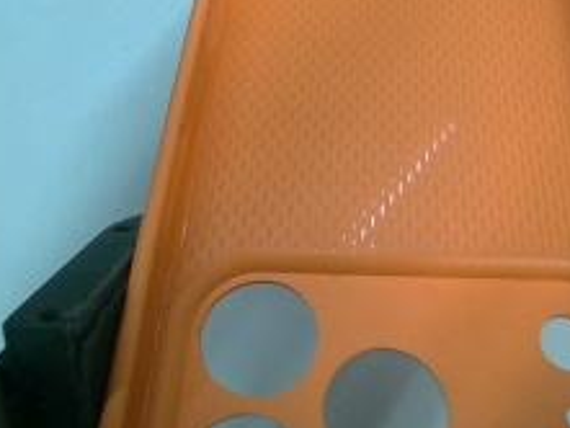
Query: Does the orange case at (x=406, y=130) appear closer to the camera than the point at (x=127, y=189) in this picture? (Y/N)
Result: Y.
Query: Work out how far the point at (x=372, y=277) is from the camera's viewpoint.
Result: About 3.1 inches.
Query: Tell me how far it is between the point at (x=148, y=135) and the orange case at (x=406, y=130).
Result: About 4.8 inches.
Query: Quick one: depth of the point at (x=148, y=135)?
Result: About 7.6 inches.
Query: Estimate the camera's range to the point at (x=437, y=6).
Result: About 4.0 inches.
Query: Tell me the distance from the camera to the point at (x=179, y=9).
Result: About 8.2 inches.
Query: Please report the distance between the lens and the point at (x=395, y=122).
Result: About 3.6 inches.
